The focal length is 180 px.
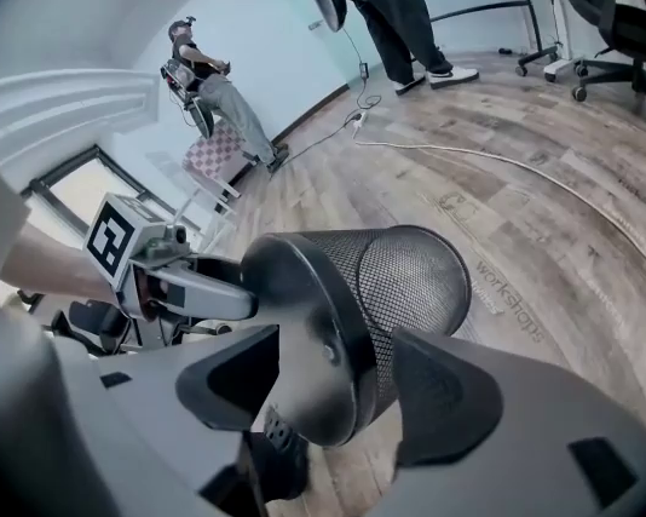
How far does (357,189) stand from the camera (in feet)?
2.187

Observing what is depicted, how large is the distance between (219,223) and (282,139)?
66.30 inches

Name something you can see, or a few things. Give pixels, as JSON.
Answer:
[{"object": "wastebasket", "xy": [403, 275]}]

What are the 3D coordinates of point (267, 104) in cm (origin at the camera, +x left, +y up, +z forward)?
(78.2, 207.5, 196.9)

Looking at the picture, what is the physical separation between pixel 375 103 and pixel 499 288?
1.507 metres

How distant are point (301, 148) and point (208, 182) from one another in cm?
108.5

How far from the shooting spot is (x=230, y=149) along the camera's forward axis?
67.81 inches

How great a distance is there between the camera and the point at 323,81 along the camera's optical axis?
1.868m

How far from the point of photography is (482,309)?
0.265 meters

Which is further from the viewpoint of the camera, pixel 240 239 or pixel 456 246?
pixel 240 239

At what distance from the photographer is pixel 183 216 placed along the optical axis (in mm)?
1854

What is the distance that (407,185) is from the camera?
1.708 ft

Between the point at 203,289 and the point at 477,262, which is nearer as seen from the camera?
the point at 203,289

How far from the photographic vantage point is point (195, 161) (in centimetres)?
150.9

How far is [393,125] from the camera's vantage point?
0.764 metres

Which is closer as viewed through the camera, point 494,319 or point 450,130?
point 494,319

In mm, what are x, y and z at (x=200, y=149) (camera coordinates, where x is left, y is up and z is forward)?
(1283, 1091, 1507)

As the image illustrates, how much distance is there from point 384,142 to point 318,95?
2.177 metres
